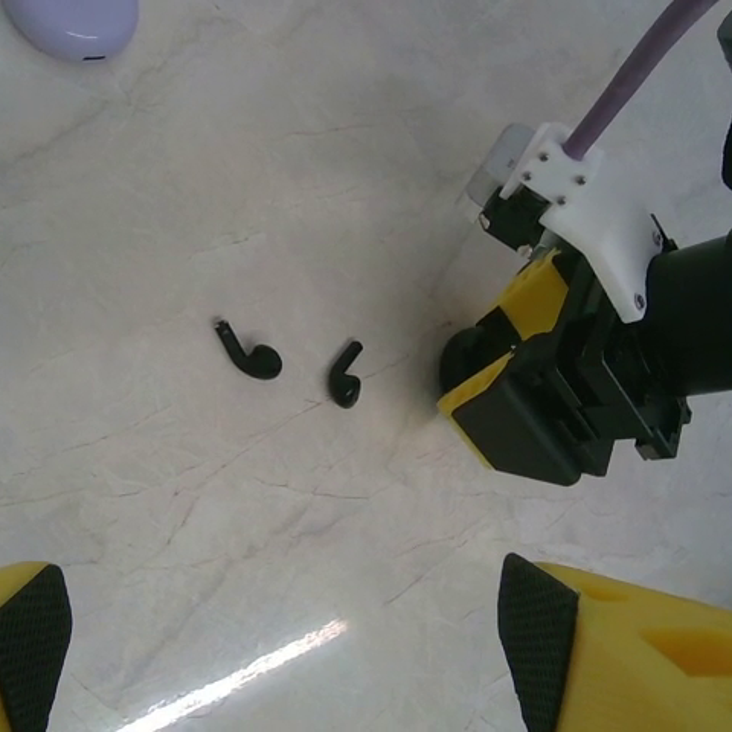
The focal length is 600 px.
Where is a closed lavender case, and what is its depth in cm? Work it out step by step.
Position in the image: (72, 22)
Edge pixels: (19, 31), (133, 31)
Apparent span = 133 - 19 = 114 px
Actual span ≈ 4.2 cm
Depth = focal length * actual span / apparent span = 600 * 4.2 / 114 = 22.1 cm
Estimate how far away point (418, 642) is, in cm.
28.4
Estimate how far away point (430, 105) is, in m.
0.334
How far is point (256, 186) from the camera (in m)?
0.270
